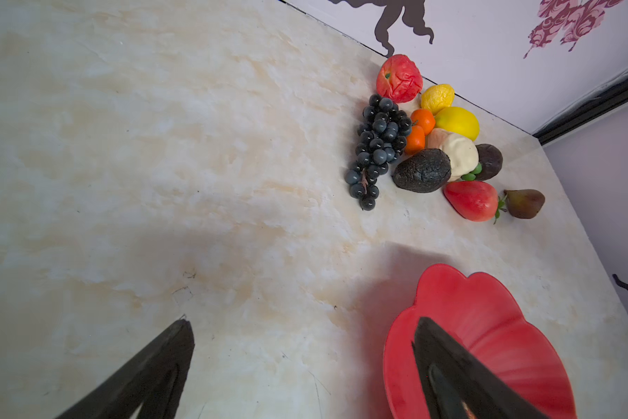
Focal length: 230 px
[request] Suppose the picture is rotated 270 degrees counterclockwise. Is the strawberry seen at (472,197) then in the top or bottom half?
[reply] bottom
[request] Should the gripper head left in the camera's view if it wants to get sideways closer to the strawberry seen at (472,197)?
[reply] no
[request] Which border of the frame, left or right, lies furthest from the red fruit bowl seen at (470,306)?
[reply] left
